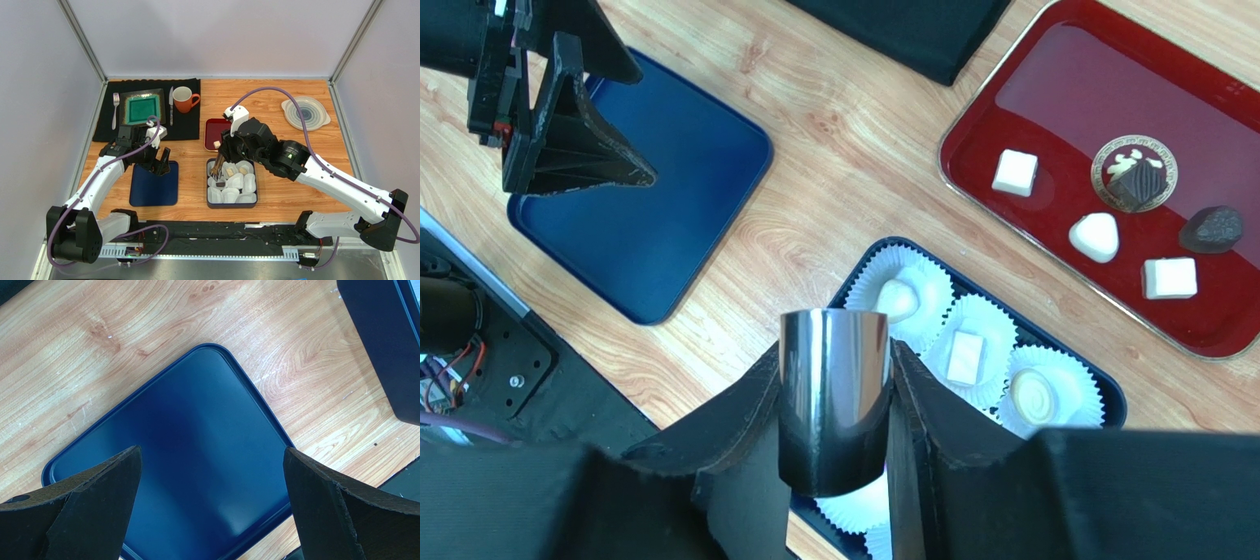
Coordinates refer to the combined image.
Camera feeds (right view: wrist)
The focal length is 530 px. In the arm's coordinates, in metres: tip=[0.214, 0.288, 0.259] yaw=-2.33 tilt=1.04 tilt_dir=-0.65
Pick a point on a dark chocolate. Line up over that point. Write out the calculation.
Dark chocolate: pixel (1212, 230)
Spot straight below the gripper: (900, 363)
Offset right in the picture: about 0.204 m
Offset up in the picture: about 0.082 m
Picture right, in the arm's axes = (cos(yaw), sin(yaw)) = (cos(-2.33), sin(-2.33)) = (-0.688, -0.725)
Picture up, in the arm's axes = (-sin(yaw), cos(yaw)) = (0.725, -0.688)
Move = offset right * picture right + offset up * picture up = 0.204 * (-0.688, -0.725) + 0.082 * (0.725, -0.688) = (-0.081, -0.204) m
Goal = tip + move = (0.214, 0.288) + (-0.081, -0.204) = (0.133, 0.084) m
Distance to move = sqrt((-0.081)^2 + (-0.204)^2) = 0.219 m
Already lined up (within 0.02 m)? 0.219 >= 0.02, so no
